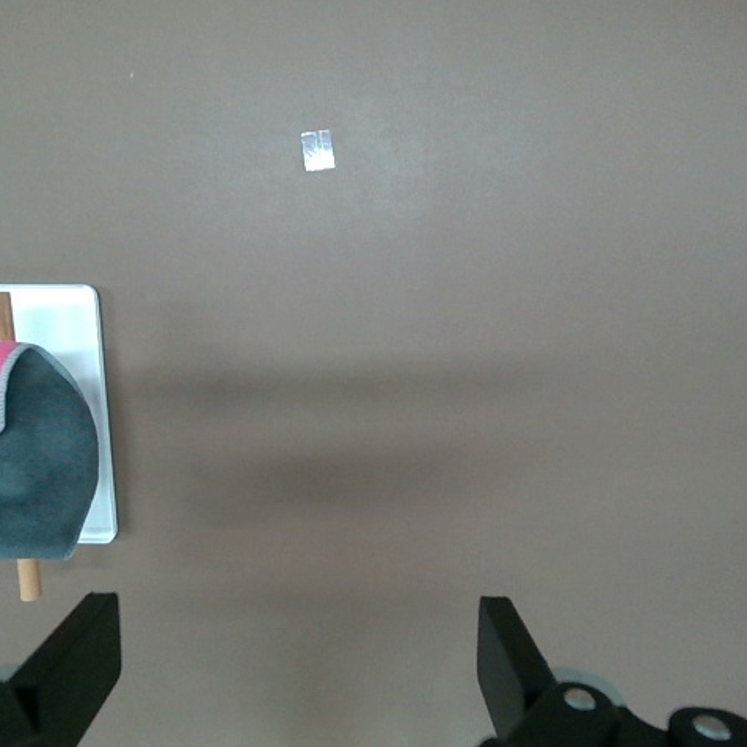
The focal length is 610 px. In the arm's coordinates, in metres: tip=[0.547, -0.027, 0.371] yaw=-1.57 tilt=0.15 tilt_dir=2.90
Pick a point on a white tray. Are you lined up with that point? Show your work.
White tray: pixel (58, 319)
Going straight down, the gripper lands at: (343, 350)
Gap right in the image: about -0.244 m
Gap up in the image: about 0.032 m
Image right, in the arm's axes = (cos(yaw), sin(yaw)) = (cos(-1.57), sin(-1.57)) = (0.001, -1.000)
Image up, in the arm's axes = (-sin(yaw), cos(yaw)) = (1.000, 0.001)
Move = gap right * image right + gap up * image up = -0.244 * (0.001, -1.000) + 0.032 * (1.000, 0.001) = (0.032, 0.244) m
New position = tip + move = (0.547, -0.027) + (0.032, 0.244) = (0.579, 0.217) m
Length of the move = sqrt(0.032^2 + 0.244^2) = 0.246 m
Lined up (within 0.02 m)? 0.246 >= 0.02, so no
